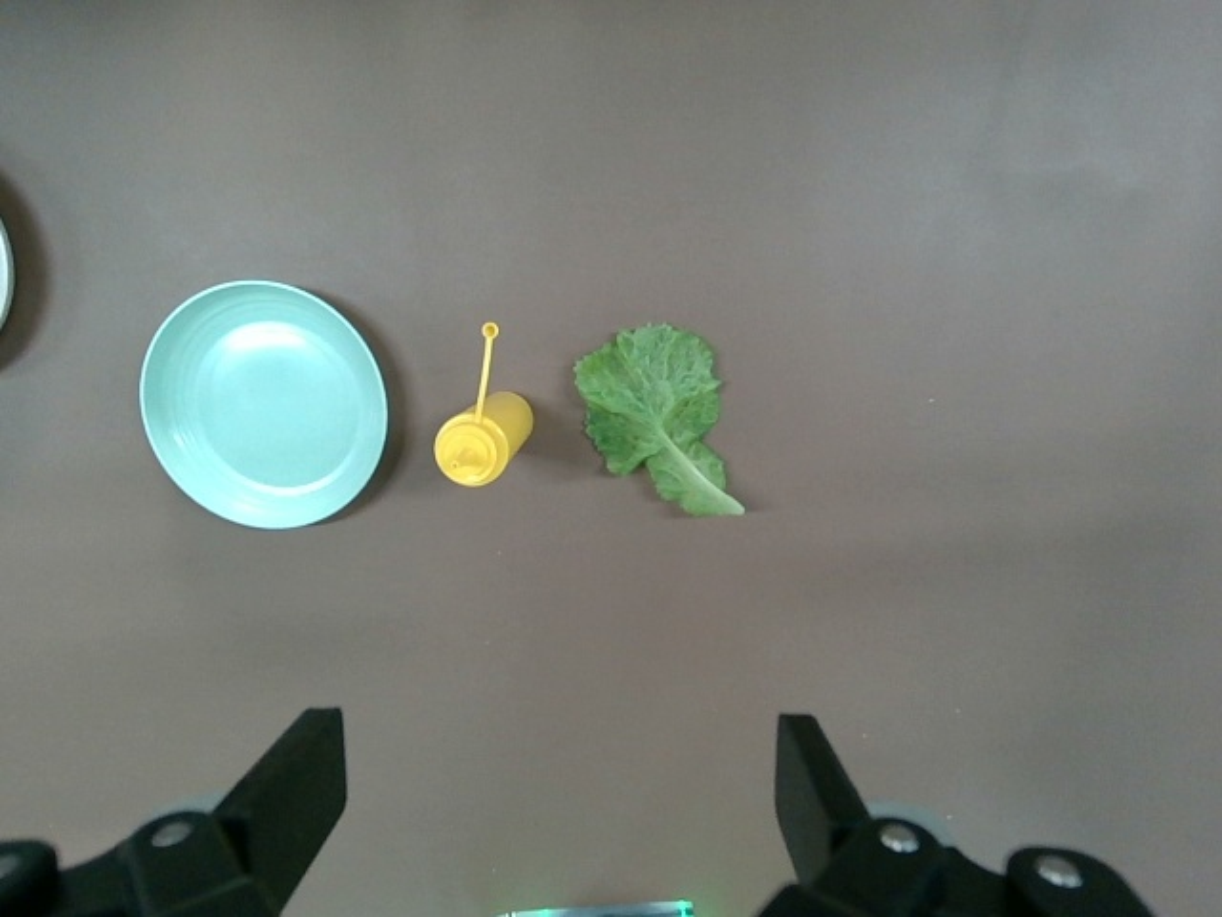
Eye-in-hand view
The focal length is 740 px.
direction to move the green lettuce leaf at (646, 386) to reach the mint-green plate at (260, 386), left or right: left
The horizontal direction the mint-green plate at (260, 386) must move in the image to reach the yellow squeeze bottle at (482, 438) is right.
